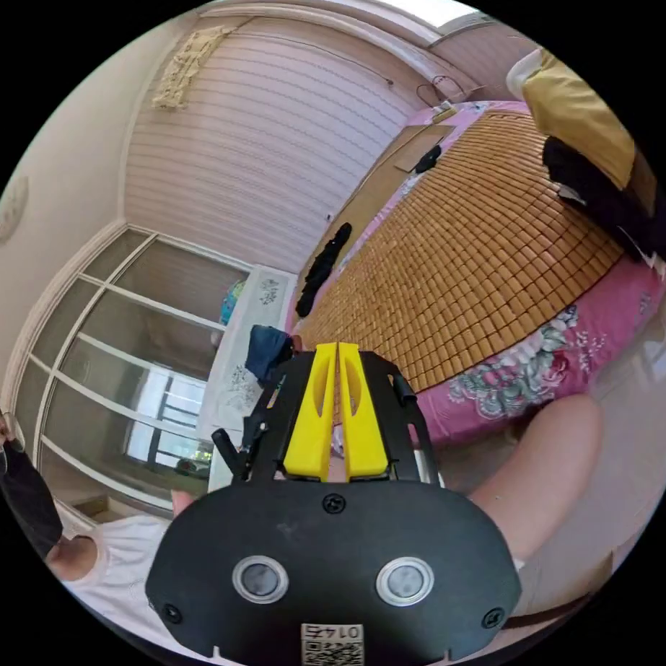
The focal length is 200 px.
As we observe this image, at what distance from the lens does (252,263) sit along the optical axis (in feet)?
6.793

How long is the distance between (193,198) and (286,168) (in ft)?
3.102

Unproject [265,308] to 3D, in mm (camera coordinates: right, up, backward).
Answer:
(-596, 221, -1742)

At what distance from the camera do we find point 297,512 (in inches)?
1.53

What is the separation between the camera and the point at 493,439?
0.920ft

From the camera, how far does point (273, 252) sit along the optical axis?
1.996 meters

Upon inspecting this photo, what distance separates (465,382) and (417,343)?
15.8 centimetres

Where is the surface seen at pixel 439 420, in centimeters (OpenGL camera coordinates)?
(21.6, -17.4, -35.1)

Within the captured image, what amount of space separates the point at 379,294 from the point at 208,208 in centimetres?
196.7

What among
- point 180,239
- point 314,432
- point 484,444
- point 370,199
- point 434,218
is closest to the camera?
point 314,432

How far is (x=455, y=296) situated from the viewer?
1.313 ft

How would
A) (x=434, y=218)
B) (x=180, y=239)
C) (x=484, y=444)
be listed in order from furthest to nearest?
1. (x=180, y=239)
2. (x=434, y=218)
3. (x=484, y=444)

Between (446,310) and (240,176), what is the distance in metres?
1.977

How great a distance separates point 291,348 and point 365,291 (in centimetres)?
47.6

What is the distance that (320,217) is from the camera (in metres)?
1.754

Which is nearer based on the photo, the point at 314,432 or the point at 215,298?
the point at 314,432

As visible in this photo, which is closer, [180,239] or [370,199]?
[370,199]

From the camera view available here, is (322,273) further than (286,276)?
No

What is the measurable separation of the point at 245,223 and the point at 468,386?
2151 millimetres

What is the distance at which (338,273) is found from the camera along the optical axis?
3.619 ft

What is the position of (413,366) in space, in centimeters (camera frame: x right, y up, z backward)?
(18.7, -7.8, -44.6)

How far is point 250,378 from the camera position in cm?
132.2

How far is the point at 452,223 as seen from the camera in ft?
1.526
